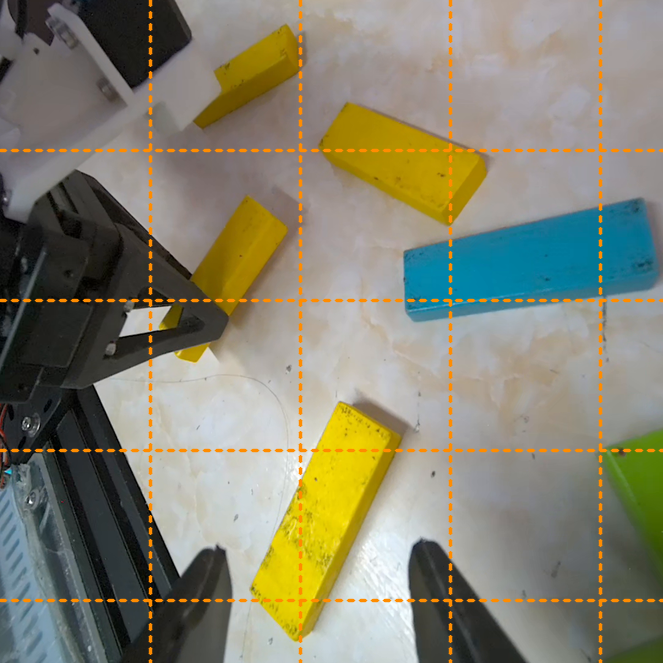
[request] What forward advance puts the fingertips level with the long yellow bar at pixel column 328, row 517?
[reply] 6.5 centimeters
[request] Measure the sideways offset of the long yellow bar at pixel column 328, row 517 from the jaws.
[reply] 0.3 centimeters right
